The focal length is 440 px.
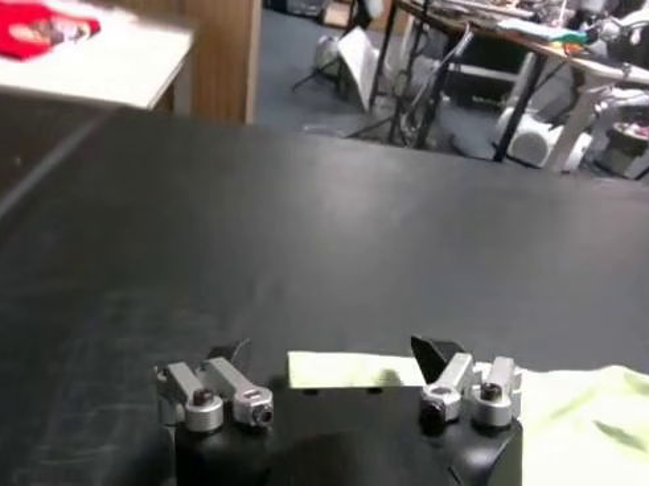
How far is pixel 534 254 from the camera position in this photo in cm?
41.7

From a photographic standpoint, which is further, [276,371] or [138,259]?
[138,259]

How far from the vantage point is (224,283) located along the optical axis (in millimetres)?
304

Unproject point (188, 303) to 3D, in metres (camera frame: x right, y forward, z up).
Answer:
(-0.089, 0.282, -0.039)

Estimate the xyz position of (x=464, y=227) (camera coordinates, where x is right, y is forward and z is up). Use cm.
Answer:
(13.8, 43.2, 1.5)

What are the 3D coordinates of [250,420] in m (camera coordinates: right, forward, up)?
(-0.026, 0.152, -0.063)

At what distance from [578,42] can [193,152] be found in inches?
69.88

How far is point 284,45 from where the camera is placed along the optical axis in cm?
433.3

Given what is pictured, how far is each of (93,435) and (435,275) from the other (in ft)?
0.868

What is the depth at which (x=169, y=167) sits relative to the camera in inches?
16.47

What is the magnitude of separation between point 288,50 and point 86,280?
436.5 centimetres

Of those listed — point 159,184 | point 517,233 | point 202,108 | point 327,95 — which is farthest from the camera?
point 327,95

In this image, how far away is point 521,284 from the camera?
1.226 ft

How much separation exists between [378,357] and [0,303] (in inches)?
8.99

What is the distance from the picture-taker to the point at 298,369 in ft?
0.808

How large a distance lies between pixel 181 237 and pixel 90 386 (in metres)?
0.139

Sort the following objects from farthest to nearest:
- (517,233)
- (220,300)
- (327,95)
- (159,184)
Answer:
(327,95)
(517,233)
(159,184)
(220,300)

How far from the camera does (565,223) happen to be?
0.479 metres

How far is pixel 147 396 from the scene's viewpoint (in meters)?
0.224

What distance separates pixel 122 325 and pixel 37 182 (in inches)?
7.28

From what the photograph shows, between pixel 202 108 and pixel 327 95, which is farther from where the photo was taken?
pixel 327 95

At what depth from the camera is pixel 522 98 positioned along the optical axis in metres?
2.284

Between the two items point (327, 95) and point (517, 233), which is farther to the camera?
point (327, 95)
